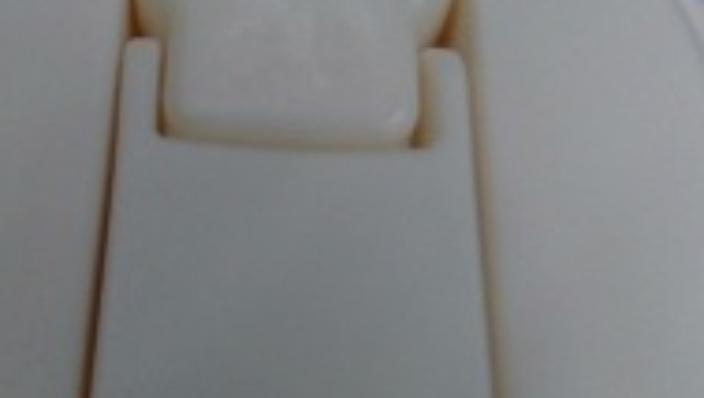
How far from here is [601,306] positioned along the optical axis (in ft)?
0.200

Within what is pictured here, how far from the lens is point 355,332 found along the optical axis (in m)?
0.056

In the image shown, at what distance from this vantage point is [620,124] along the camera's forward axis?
6.8 cm

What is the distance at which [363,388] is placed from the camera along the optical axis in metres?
0.055

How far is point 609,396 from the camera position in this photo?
58 millimetres

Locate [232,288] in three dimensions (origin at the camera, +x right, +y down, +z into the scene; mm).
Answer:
(-8, 6, 56)

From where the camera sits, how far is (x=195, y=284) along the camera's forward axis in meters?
0.056

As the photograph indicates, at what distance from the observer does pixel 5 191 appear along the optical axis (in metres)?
0.057

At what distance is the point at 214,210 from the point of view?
58 millimetres

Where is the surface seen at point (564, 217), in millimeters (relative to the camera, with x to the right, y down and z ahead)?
(15, 1, 63)

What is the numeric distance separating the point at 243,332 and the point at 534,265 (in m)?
0.022

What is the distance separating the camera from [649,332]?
2.39 inches

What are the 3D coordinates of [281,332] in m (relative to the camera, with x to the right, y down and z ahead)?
(-0.005, 0.009, 0.055)

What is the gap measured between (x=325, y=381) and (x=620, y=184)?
1.08 inches
